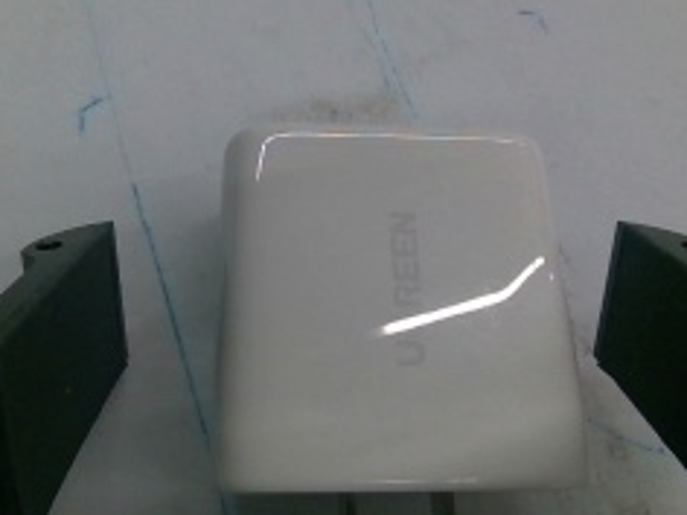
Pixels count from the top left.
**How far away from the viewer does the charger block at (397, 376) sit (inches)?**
Close to 3.0 in.

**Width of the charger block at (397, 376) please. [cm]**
Around 4.3 cm, I'd say.

